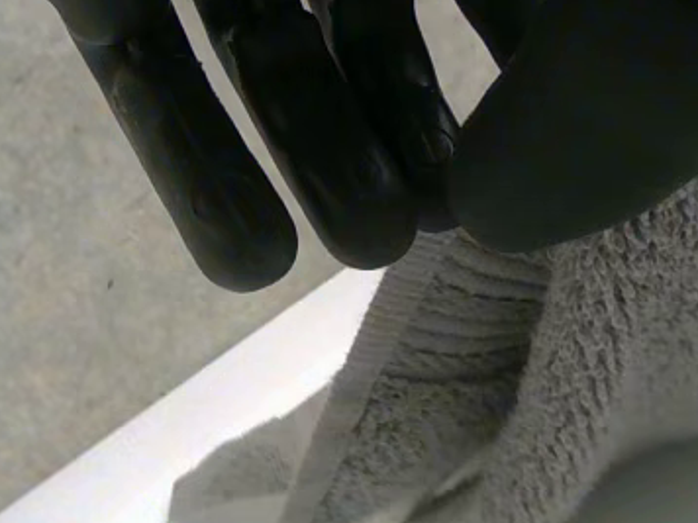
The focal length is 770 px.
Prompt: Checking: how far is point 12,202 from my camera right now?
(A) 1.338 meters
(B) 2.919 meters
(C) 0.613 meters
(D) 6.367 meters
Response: C

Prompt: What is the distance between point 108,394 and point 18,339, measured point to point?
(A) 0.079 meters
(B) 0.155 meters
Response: A

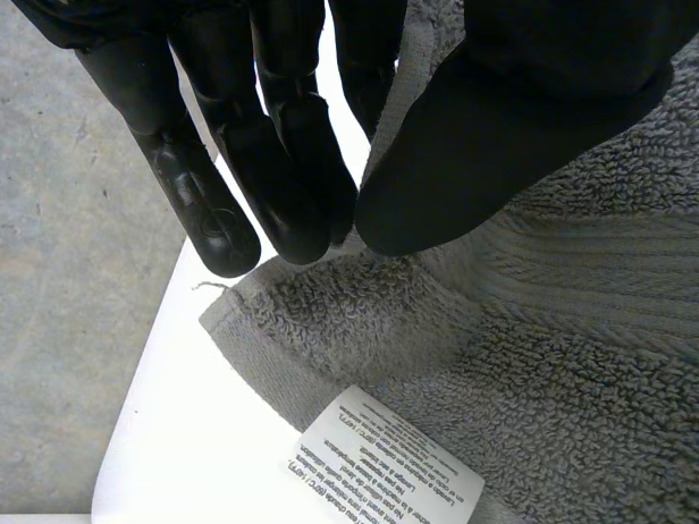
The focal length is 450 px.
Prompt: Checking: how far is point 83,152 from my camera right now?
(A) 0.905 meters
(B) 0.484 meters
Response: B

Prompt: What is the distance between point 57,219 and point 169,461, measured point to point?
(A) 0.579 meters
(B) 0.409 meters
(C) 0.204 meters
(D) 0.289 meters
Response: D

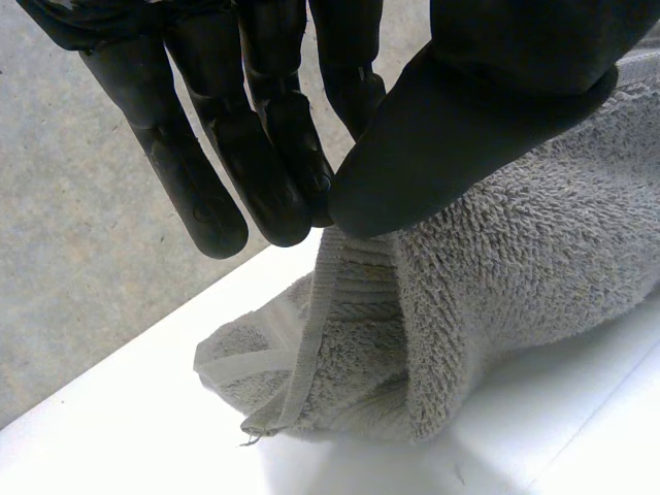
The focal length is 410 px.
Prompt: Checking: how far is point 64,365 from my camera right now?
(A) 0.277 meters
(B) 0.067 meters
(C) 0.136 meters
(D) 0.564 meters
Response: D

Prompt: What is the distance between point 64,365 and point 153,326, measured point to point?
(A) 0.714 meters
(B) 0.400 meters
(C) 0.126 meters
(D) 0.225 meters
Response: C

